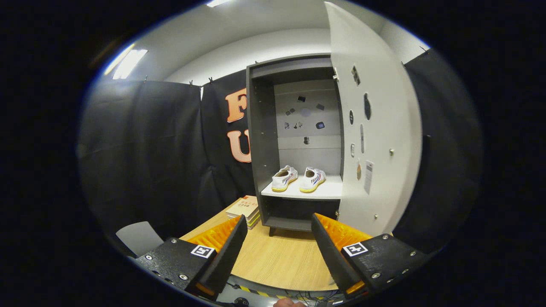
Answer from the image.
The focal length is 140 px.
Find a dark grey shoe cabinet. Give the pixel, then the depth in inches. Return JSON.
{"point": [261, 140], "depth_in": 23}

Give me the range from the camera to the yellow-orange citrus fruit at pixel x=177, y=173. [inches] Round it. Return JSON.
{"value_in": null}

Which is nearer to the camera, would you say: the wooden table at pixel x=281, y=260 or the point at x=306, y=121? Return JSON.
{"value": "wooden table at pixel x=281, y=260"}

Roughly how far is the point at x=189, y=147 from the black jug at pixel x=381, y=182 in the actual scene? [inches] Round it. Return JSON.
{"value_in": null}

what depth is the point at x=285, y=118 at
[inches] Round it. Return JSON.
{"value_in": 29}

